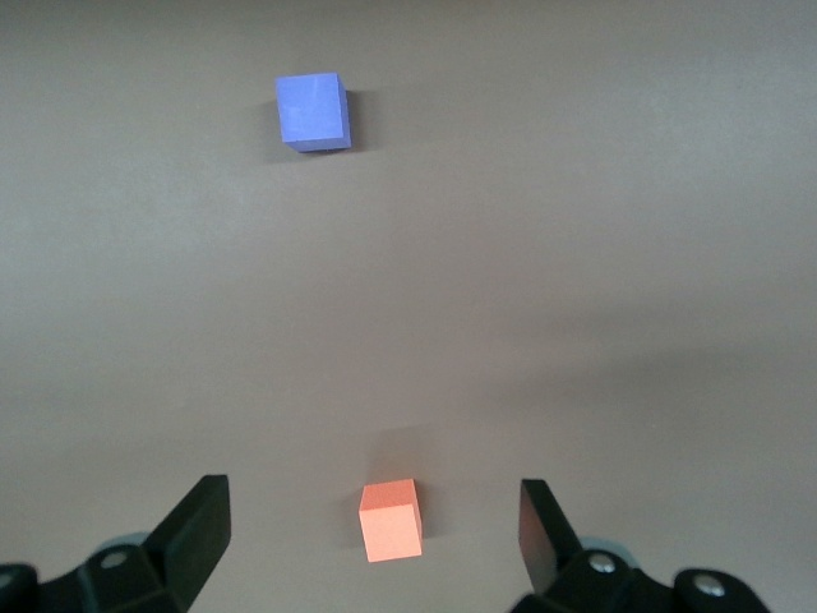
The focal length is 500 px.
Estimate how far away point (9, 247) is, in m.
0.548
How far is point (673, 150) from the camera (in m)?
0.531
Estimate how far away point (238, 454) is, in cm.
59.0
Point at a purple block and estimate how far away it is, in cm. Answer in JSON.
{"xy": [312, 111], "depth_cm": 47.1}
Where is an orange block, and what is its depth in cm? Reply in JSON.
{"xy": [391, 519], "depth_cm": 54.3}
